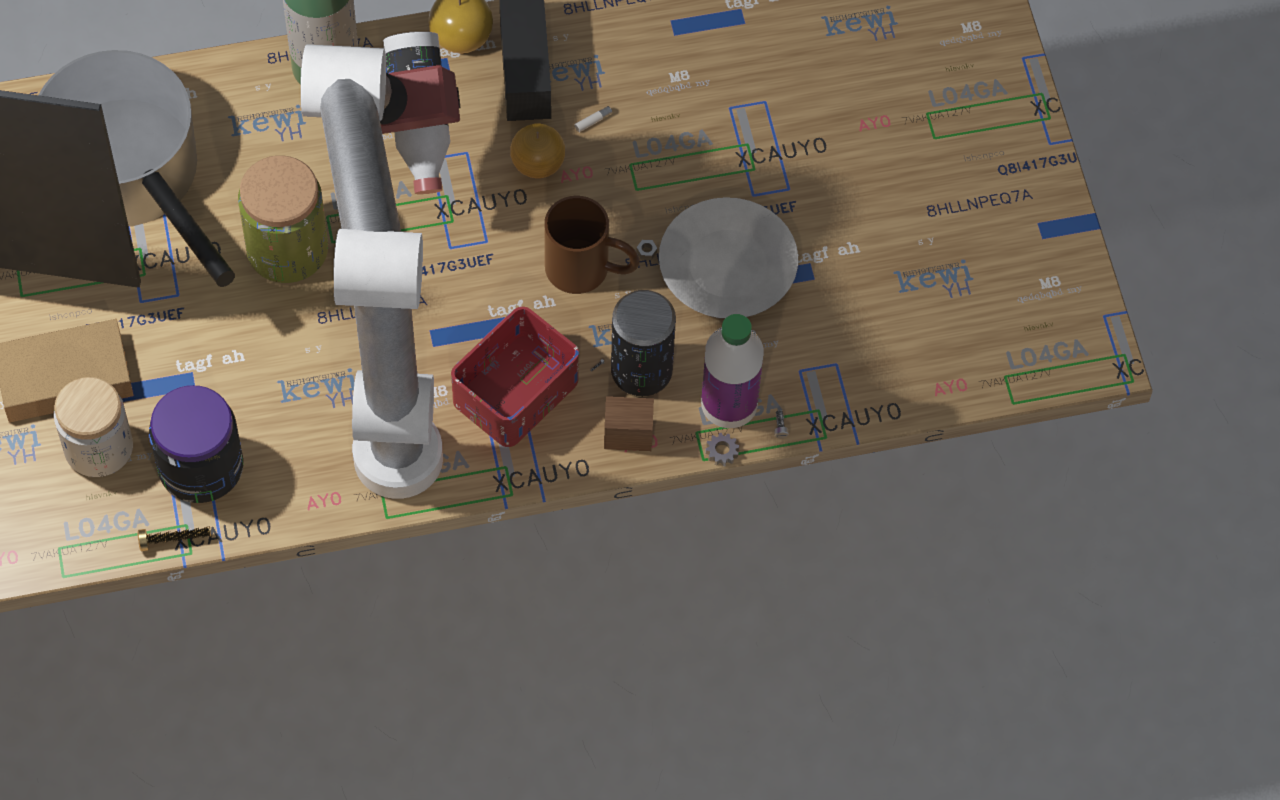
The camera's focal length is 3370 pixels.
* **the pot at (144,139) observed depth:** 3.71 meters
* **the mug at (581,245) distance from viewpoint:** 3.66 meters
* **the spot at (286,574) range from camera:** 4.18 meters
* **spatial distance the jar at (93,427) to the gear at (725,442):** 0.66 meters
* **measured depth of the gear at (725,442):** 3.55 meters
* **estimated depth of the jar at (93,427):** 3.43 meters
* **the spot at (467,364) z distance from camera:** 3.54 meters
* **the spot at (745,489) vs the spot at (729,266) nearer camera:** the spot at (729,266)
